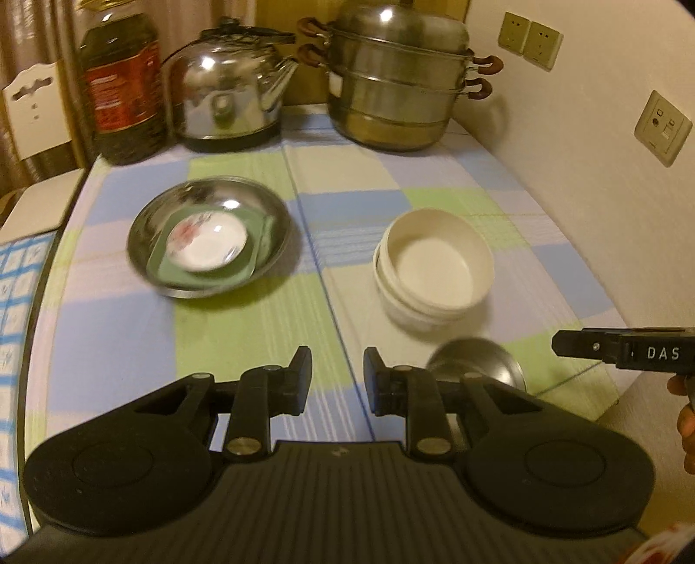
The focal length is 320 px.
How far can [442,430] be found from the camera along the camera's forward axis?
0.066 m

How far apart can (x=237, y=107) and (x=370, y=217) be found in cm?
30.5

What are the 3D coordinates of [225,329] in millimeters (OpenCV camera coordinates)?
(-122, 59, 329)

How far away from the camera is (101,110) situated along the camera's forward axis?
0.389m

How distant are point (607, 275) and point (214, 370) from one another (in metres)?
0.616

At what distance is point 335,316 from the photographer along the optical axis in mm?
356

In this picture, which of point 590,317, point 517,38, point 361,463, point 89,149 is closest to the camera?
point 361,463

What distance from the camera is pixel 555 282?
42.2cm

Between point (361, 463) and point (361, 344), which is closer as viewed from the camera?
point (361, 463)

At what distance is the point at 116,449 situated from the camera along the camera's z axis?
0.049m

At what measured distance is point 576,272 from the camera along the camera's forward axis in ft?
1.453

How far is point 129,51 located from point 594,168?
80.4cm

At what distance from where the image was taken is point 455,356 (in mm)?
302

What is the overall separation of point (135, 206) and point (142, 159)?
14.7 cm

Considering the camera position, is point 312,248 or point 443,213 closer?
point 443,213

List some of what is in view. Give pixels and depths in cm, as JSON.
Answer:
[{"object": "green square plate", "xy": [219, 275], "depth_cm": 36.6}, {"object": "steel kettle", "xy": [230, 96], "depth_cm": 47.2}, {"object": "small steel bowl", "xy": [482, 365], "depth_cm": 30.4}, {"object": "tiered steamer pot", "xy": [395, 87], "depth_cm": 47.5}, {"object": "steel plate", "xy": [148, 226], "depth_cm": 36.9}, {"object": "oil bottle", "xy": [122, 87], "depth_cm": 37.9}]

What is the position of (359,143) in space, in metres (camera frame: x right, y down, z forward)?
(0.040, -0.258, 0.599)

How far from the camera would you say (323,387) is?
0.303m
